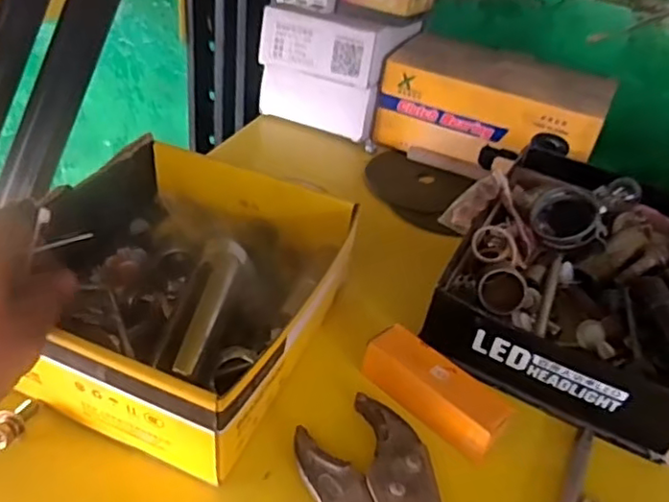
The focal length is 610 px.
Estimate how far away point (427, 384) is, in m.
0.329
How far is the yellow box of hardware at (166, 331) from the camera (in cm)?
36.7
